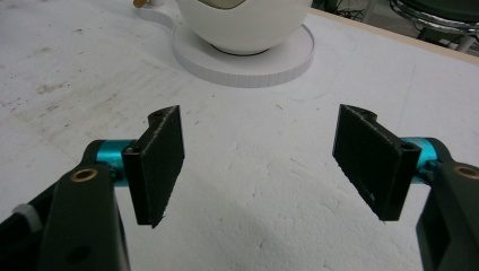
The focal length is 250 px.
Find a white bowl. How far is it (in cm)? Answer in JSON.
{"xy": [245, 26], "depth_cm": 21.2}
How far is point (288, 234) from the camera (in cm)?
15.1
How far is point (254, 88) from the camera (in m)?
0.244
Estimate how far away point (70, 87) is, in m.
0.231
